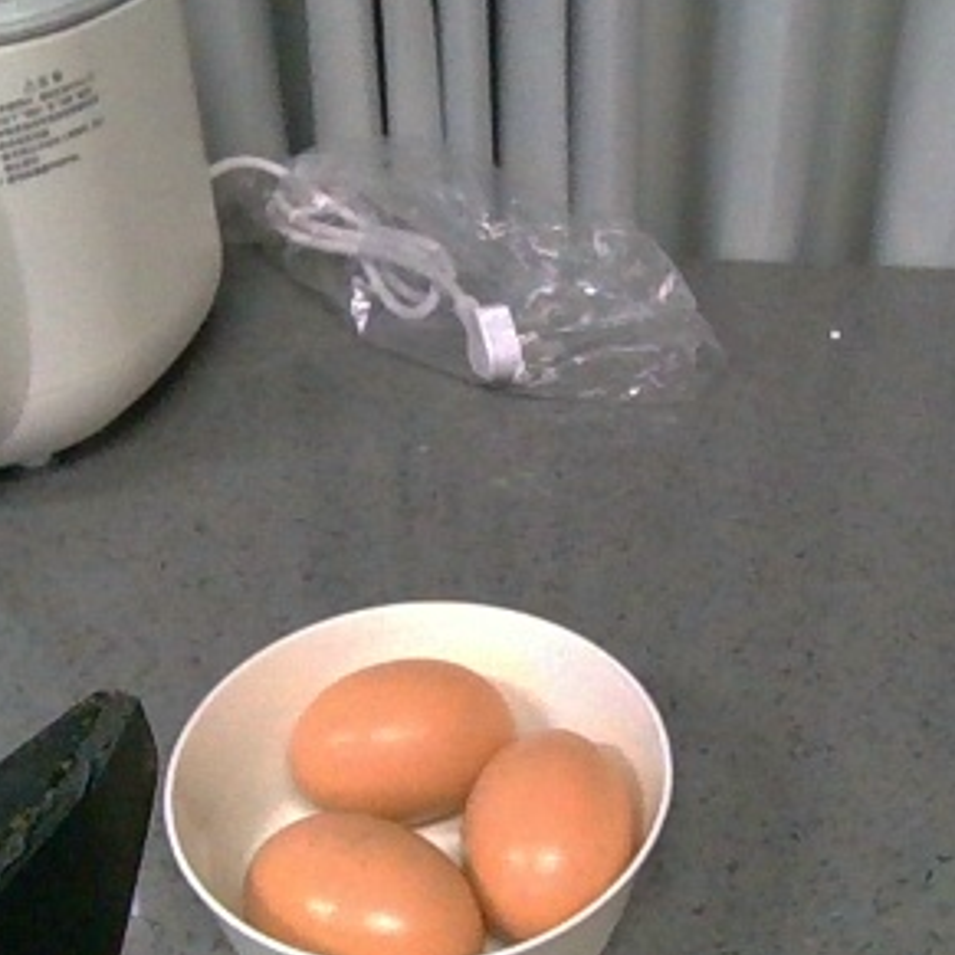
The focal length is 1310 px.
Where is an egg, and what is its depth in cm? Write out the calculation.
Pixel: (398, 736)
Edges: (297, 719), (490, 755)
Size in the image = √((490 − 297)² + (755 − 719)²) = 196 px
Actual size ≈ 5.2 cm
Distance from the camera = focal length × actual size / size in the image = 1310 × 5.2 / 196 = 34.8 cm
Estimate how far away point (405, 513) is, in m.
0.493
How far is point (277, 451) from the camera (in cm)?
53.2
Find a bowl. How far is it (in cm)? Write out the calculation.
Pixel: (231, 795)
Edges: (231, 944), (632, 677)
Size in the image = √((632 − 231)² + (944 − 677)²) = 482 px
Actual size ≈ 11.7 cm
Distance from the camera = focal length × actual size / size in the image = 1310 × 11.7 / 482 = 31.8 cm
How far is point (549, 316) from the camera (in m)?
0.570
